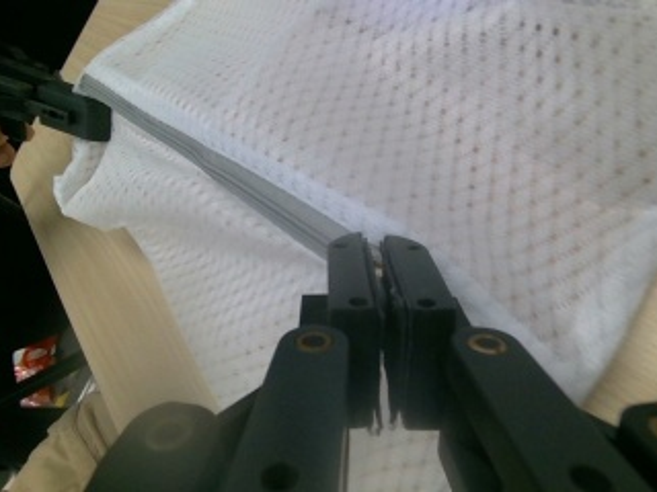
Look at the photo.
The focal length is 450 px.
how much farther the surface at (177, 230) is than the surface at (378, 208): 63 mm.
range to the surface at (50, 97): 219 mm.
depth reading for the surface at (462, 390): 64 mm.
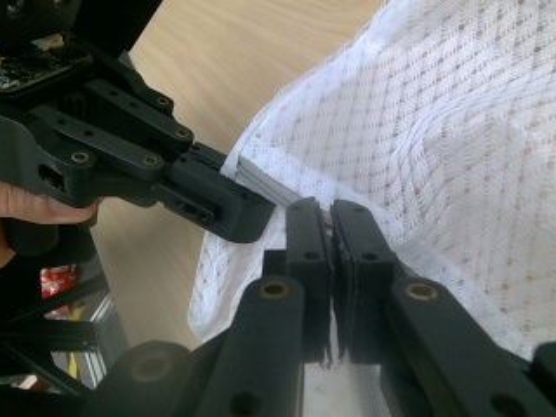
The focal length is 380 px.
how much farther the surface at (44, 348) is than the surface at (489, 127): 1125 mm.
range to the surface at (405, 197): 140 mm.
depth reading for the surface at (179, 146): 129 mm.
